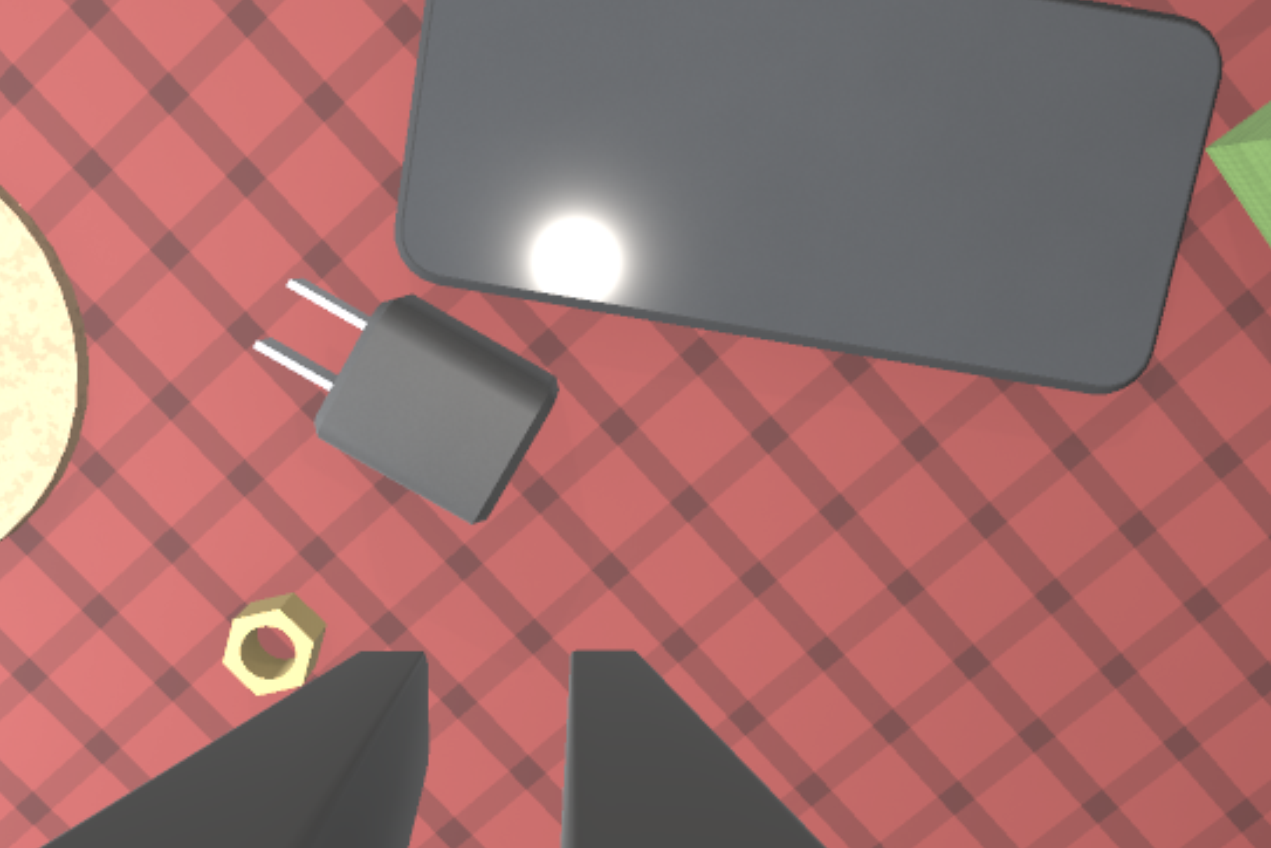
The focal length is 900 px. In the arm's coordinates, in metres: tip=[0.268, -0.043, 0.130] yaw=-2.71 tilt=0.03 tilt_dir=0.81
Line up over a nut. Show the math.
Nut: pixel (258, 659)
Going straight down, the gripper lands at: (546, 505)
Offset right in the image ≈ -0.057 m
Offset up in the image ≈ -0.031 m
Image right, in the arm's axes = (cos(yaw), sin(yaw)) = (cos(-2.71), sin(-2.71)) = (-0.908, -0.418)
Image up, in the arm's axes = (-sin(yaw), cos(yaw)) = (0.418, -0.908)
Move = offset right · image right + offset up · image up = -0.057 · (-0.908, -0.418) + (-0.031) · (0.418, -0.908) = (0.039, 0.052) m
Goal = tip + move = (0.268, -0.043) + (0.039, 0.052) = (0.307, 0.009) m
Length of the move = √(0.039² + 0.052²) = 0.065 m
Already lined up (within 0.02 m)? 0.065 ≥ 0.02, so no
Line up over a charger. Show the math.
Charger: pixel (427, 401)
Going straight down, the gripper lands at: (546, 505)
Offset right in the image ≈ -0.018 m
Offset up in the image ≈ 0.025 m
Image right, in the arm's axes = (cos(yaw), sin(yaw)) = (cos(-2.71), sin(-2.71)) = (-0.908, -0.418)
Image up, in the arm's axes = (-sin(yaw), cos(yaw)) = (0.418, -0.908)
Move = offset right · image right + offset up · image up = -0.018 · (-0.908, -0.418) + 0.025 · (0.418, -0.908) = (0.027, -0.015) m
Goal = tip + move = (0.268, -0.043) + (0.027, -0.015) = (0.295, -0.058) m
Length of the move = √(0.027² + (-0.015)²) = 0.031 m
Already lined up (within 0.02 m)? 0.031 ≥ 0.02, so no
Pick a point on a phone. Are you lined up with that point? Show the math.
Phone: pixel (801, 146)
Going straight down, the gripper lands at: (546, 505)
Offset right in the image ≈ 0.046 m
Offset up in the image ≈ 0.069 m
Image right, in the arm's axes = (cos(yaw), sin(yaw)) = (cos(-2.71), sin(-2.71)) = (-0.908, -0.418)
Image up, in the arm's axes = (-sin(yaw), cos(yaw)) = (0.418, -0.908)
Move = offset right · image right + offset up · image up = 0.046 · (-0.908, -0.418) + 0.069 · (0.418, -0.908) = (-0.013, -0.082) m
Goal = tip + move = (0.268, -0.043) + (-0.013, -0.082) = (0.255, -0.125) m
Length of the move = √((-0.013)² + (-0.082)²) = 0.083 m
Lined up (within 0.02 m)? 0.083 ≥ 0.02, so no
